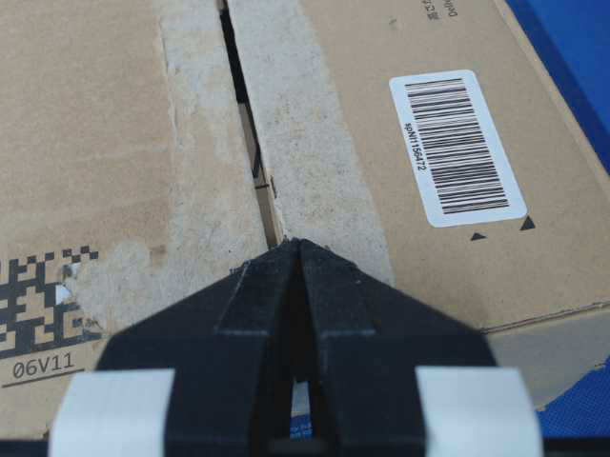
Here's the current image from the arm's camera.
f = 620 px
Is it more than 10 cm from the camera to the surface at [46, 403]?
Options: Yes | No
Yes
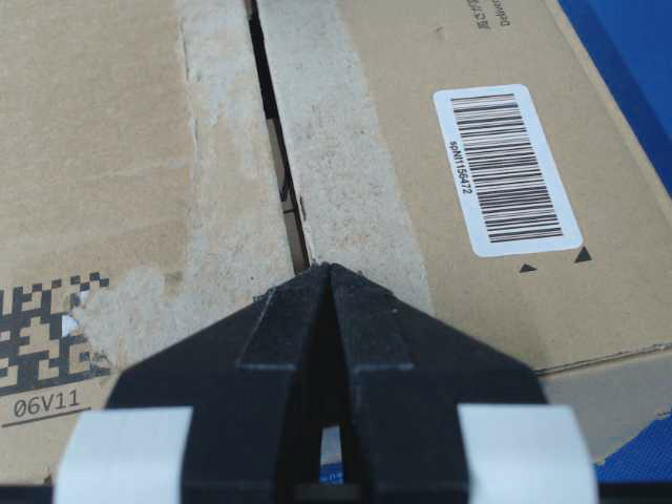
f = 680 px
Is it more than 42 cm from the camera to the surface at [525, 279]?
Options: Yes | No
No
